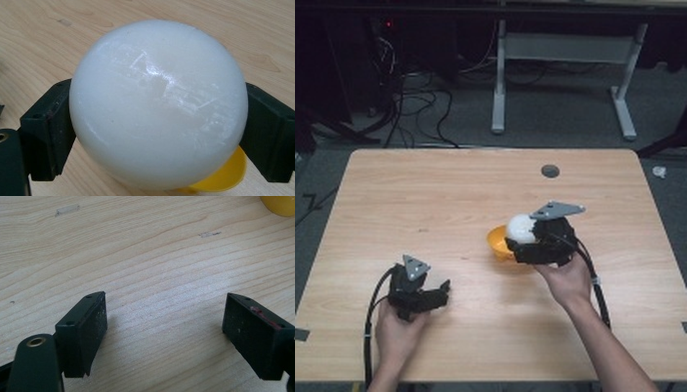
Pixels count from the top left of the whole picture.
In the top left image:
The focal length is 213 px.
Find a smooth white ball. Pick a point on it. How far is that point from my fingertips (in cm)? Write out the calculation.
Where the fingertips would meet: pixel (151, 96), depth ≈ 11.2 cm
Smooth white ball: pixel (157, 103), depth ≈ 6.7 cm
Forward = object depth − fingertip depth = 6.7 − 11.2 = -4.5 cm
Right of the fingertips ≈ -0.1 cm
Down from the fingertips ≈ 0.0 cm
Straight-line distance = √(forward² + right² + down²) = √((-4.5)² + (-0.1)² + 0.0²) = 4.5 cm
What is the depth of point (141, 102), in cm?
6.8
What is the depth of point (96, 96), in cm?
7.1
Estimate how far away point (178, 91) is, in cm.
6.9
